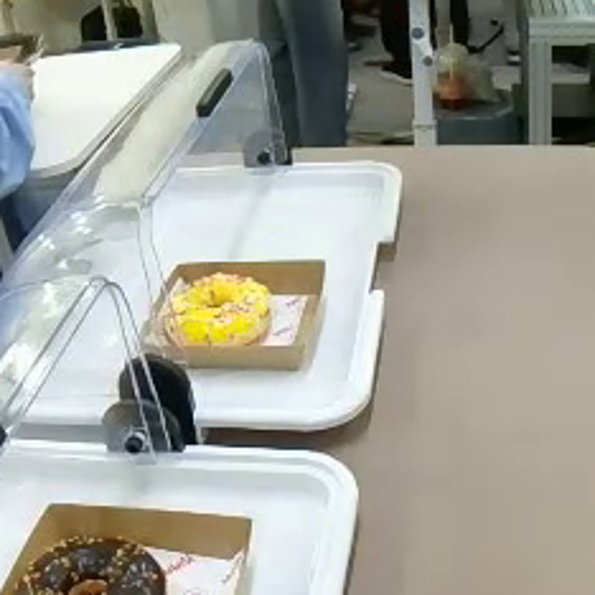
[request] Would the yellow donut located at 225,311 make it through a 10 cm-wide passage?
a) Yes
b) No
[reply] a
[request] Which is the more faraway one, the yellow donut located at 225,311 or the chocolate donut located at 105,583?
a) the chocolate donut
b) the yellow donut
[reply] b
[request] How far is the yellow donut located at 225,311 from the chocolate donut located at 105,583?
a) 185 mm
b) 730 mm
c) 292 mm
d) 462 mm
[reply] c
